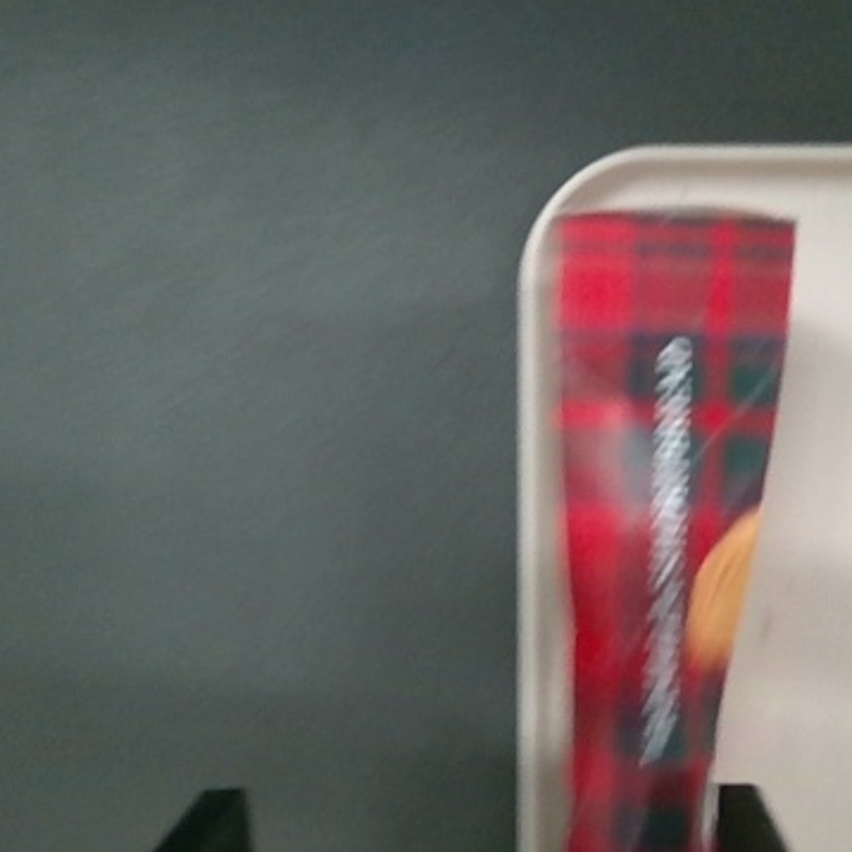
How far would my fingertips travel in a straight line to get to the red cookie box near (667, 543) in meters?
~0.058 meters.
